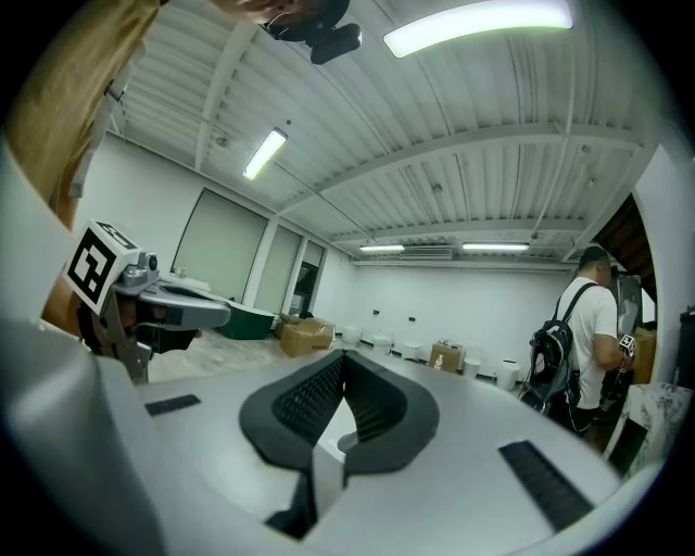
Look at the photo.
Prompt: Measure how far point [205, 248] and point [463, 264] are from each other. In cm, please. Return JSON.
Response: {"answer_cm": 562}

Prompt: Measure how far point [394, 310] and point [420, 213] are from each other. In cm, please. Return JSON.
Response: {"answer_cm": 285}

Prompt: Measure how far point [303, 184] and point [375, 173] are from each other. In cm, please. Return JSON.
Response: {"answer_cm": 114}

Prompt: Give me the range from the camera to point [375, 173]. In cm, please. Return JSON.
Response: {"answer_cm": 182}

